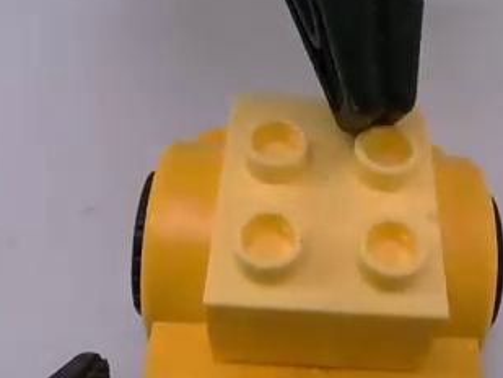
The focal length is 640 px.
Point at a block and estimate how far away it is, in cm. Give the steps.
Position in the image: (326, 254)
Opposite edges: (323, 366), (336, 125)
Span in the image = √((336 - 323)² + (366 - 125)²) = 241 px
Actual span ≈ 3.5 cm
Depth = focal length · actual span / span in the image = 640 · 3.5 / 241 = 9.3 cm
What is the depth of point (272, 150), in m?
0.095
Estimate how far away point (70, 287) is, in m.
0.125
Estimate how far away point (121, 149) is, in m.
0.148
